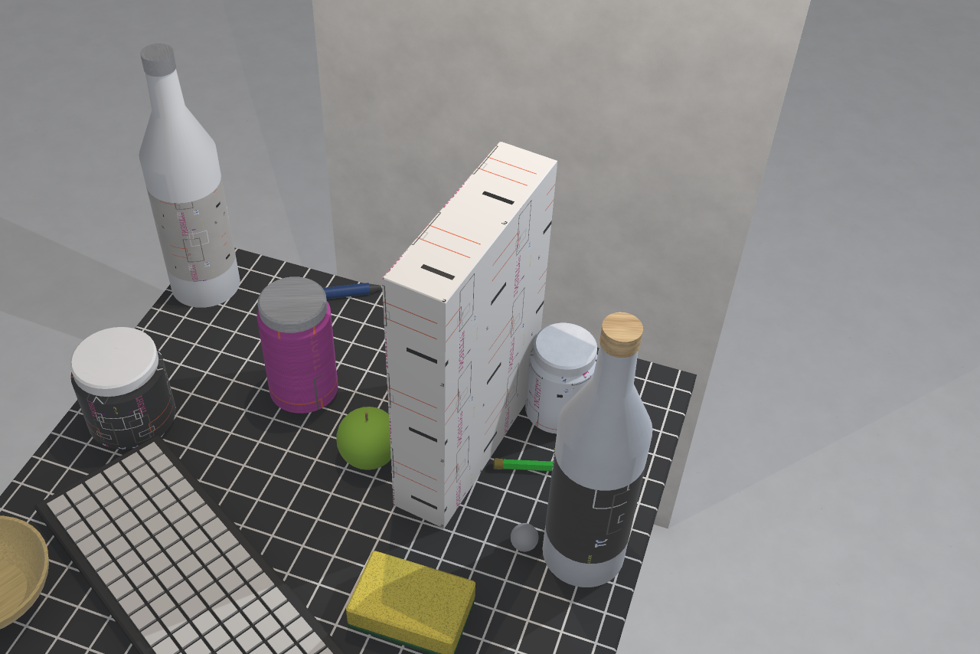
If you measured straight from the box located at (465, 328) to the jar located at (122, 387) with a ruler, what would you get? Estimated: 35.5cm.
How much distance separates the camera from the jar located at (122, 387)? The camera is 102.0cm from the jar located at (122, 387).
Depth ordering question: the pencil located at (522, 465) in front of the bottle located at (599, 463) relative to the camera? No
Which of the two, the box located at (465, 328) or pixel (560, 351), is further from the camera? Farther: pixel (560, 351)
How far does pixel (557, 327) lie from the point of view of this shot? About 107.6cm from the camera.
